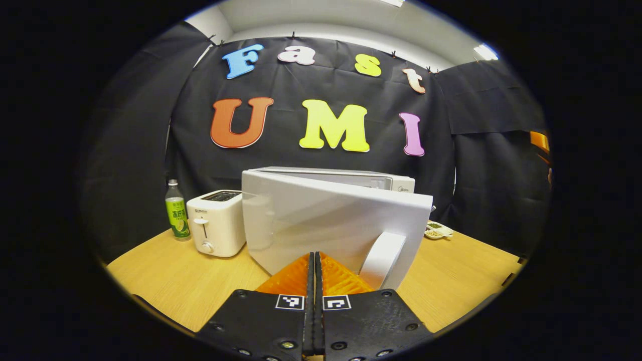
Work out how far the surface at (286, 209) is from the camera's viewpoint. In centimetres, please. That's 20.2 centimetres.
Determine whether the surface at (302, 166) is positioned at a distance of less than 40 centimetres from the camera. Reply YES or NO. NO
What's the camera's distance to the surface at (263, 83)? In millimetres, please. That's 644 millimetres.
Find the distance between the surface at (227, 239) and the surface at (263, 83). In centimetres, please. Somewhere around 81.0 centimetres.
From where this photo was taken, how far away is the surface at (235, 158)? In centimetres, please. Estimated at 63.6 centimetres.
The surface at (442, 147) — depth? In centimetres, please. 76.7 centimetres.
